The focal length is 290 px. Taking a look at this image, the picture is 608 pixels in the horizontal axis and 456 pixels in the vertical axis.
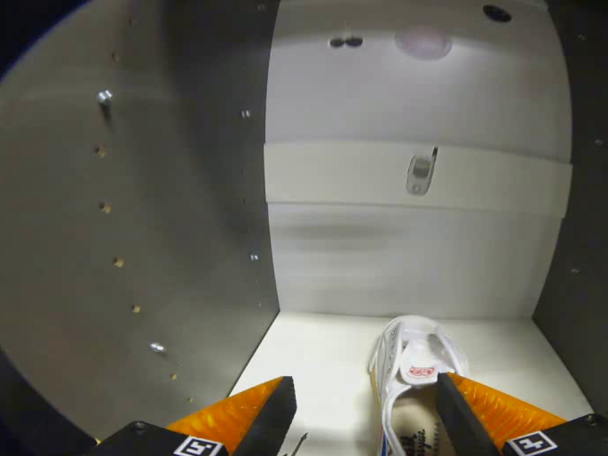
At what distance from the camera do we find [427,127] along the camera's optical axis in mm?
264

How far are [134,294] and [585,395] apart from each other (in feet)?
1.28

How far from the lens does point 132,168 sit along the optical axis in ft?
0.48

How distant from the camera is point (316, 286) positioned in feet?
1.16

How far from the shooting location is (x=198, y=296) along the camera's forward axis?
21.3 cm

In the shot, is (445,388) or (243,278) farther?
(243,278)

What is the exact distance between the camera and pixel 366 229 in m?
0.31

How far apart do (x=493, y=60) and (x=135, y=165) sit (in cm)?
34.8

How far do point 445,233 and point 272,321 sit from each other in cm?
24.4

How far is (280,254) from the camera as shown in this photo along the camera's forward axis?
35.2 cm

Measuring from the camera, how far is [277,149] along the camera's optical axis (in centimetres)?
31.1

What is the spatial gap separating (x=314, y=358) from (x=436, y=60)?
0.39 meters

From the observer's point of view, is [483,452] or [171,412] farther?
[171,412]

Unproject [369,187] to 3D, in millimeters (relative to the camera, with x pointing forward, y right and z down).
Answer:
(297, 67, -49)

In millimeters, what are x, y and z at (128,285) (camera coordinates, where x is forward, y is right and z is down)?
(146, -106, 33)

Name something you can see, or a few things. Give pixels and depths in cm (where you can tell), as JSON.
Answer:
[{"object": "white bottom shelf", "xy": [316, 354], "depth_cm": 28.9}, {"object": "white sneaker", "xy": [414, 425]}, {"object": "white back panel", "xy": [414, 176], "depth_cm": 28.1}]

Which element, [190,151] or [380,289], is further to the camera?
[380,289]

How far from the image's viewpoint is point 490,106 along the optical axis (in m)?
0.24
